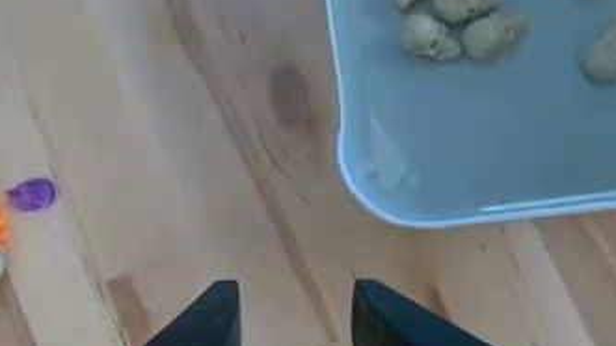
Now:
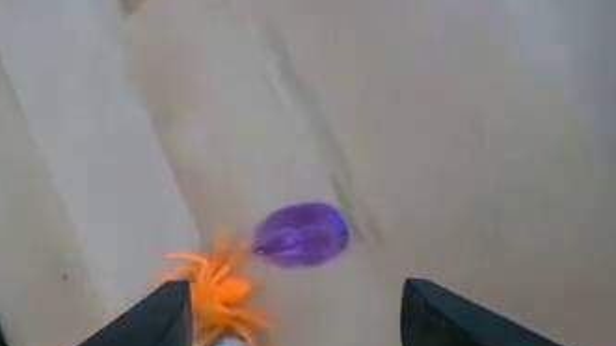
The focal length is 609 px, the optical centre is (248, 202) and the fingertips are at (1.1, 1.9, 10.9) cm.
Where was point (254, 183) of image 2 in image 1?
[12, 167]
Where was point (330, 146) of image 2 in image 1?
[50, 150]
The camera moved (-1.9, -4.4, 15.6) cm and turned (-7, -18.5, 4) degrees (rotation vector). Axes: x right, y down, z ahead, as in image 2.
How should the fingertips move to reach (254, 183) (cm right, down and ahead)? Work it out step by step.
Same point in image 1: (12, 167)
Lens distortion: small
Corrected for the turn = (12, 167) rotated by (7, 18.5, -4) degrees = (214, 105)
Shift in y = 105 - 183 = -78 px
Pixels from centre = 105 - 202 = -97 px
Depth = (focal length * move down - pixels from centre * move ahead) / shift = (609 * (-4.4) - (-97) * 15.6) / (-78) = (-2679.6 - (-1513.2)) / (-78) = -1166.4 / (-78) = 15.0 cm
Right of the camera = (x - centre x) * depth / focal length = (254 - 248) * 15.0 / 609 = 0.1 cm
Down from the camera = (y - centre y) * depth / focal length = (183 - 202) * 15.0 / 609 = -0.5 cm
Offset = (right, down, depth) - fingertips = (0.1, -0.5, 15.0) - (1.1, 1.9, 10.9) = (-1.0, -2.4, 4.1) cm
Between the fingers? no
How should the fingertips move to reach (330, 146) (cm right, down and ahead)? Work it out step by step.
Same point in image 1: (50, 150)
Lens distortion: small
Corrected for the turn = (50, 150) rotated by (7, 18.5, -4) degrees = (246, 85)
Shift in x = 246 - 330 = -84 px
Pixels from centre = 246 - 248 = -2 px
Depth = (focal length * move right - pixels from centre * move ahead) / shift = (609 * (-1.9) - (-2) * 15.6) / (-84) = (-1157.1 - (-31.2)) / (-84) = -1125.9 / (-84) = 13.4 cm
Right of the camera = (x - centre x) * depth / focal length = (330 - 248) * 13.4 / 609 = 1.8 cm
Down from the camera = (y - centre y) * depth / focal length = (146 - 202) * 13.4 / 609 = -1.2 cm
Offset = (right, down, depth) - fingertips = (1.8, -1.2, 13.4) - (1.1, 1.9, 10.9) = (0.7, -3.1, 2.5) cm
Between the fingers? no
